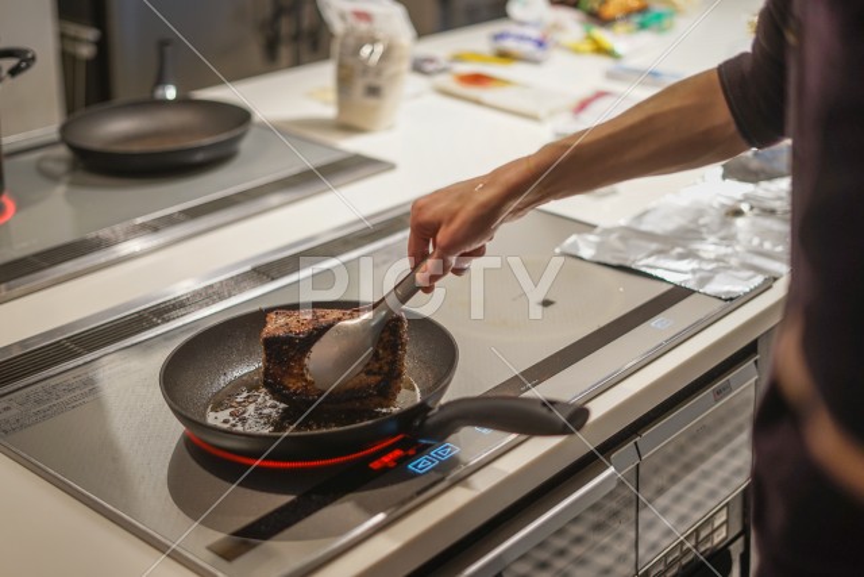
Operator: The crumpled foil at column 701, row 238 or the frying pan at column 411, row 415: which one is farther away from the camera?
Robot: crumpled foil
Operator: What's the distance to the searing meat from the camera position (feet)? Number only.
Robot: 5.2
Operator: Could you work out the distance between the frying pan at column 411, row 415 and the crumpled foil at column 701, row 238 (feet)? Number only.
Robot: 1.9
